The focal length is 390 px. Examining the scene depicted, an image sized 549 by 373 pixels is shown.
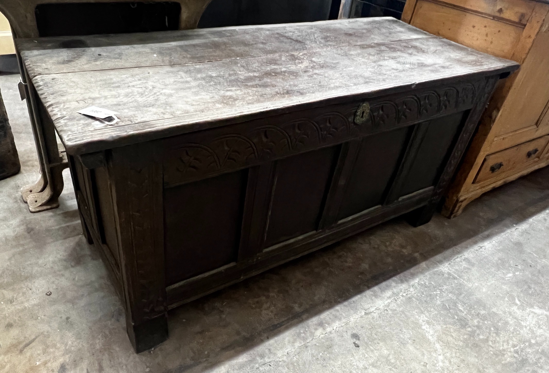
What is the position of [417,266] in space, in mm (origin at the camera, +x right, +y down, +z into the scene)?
(640, 359, 1748)

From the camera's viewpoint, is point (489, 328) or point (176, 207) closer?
point (176, 207)

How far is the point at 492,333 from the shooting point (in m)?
1.49

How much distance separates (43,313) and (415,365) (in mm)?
1286

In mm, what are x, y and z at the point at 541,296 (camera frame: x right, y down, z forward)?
(1148, 474, 1681)

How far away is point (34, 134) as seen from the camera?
1587mm

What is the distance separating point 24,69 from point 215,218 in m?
0.86

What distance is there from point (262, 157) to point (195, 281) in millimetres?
474

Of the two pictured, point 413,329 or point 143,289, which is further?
point 413,329

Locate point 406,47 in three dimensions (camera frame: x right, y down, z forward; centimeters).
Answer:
(53, -56, 158)

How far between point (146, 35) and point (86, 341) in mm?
1049

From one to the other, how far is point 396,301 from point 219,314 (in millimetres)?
706

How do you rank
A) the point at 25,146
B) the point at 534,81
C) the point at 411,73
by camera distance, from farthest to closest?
1. the point at 25,146
2. the point at 534,81
3. the point at 411,73

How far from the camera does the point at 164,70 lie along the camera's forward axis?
1.13 metres

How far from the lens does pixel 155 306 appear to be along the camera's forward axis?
1202mm

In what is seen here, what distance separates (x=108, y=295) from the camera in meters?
1.43

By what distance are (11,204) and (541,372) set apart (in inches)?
87.7

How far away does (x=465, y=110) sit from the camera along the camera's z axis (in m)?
1.62

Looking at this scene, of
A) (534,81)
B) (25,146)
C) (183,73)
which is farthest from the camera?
(25,146)

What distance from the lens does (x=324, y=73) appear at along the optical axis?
1259mm

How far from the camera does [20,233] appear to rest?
1609mm

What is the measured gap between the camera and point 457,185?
197cm
